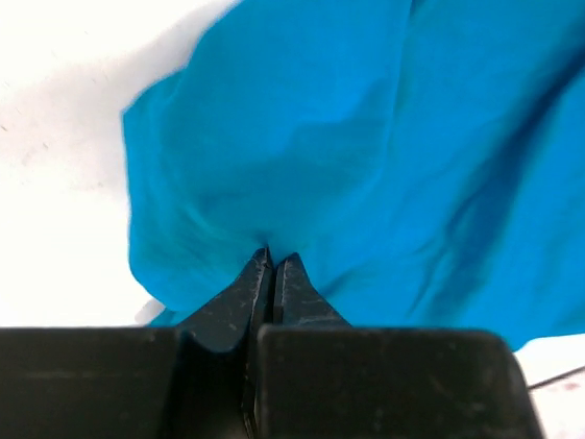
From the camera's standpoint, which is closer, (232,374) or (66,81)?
(232,374)

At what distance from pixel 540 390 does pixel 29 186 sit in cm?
39.4

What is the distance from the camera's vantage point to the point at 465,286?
0.242 m

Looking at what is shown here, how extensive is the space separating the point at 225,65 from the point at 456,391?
174 mm

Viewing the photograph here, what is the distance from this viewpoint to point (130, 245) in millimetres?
211

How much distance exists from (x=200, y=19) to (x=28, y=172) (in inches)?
4.50

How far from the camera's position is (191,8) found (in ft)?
0.585

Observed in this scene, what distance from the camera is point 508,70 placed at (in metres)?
0.207

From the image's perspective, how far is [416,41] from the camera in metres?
0.196

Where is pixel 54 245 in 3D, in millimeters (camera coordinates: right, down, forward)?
(-130, 14, 222)

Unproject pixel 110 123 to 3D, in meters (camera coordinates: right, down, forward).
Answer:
(-0.088, -0.046, 0.197)

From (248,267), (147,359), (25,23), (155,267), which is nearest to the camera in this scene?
(147,359)

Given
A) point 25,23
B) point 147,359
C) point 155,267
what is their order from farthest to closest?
point 155,267 → point 25,23 → point 147,359

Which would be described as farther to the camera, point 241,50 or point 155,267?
point 155,267

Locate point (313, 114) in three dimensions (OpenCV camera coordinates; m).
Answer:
(0.010, -0.050, 0.192)

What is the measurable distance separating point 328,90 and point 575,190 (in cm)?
15.4

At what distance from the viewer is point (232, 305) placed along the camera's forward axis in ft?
0.307

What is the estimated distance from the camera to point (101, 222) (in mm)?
220

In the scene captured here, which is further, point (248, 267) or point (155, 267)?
point (155, 267)

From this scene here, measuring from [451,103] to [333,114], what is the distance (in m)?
0.066

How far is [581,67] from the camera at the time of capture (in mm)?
206

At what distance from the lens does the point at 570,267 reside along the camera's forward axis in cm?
24.3

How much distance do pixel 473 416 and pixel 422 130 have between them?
203mm
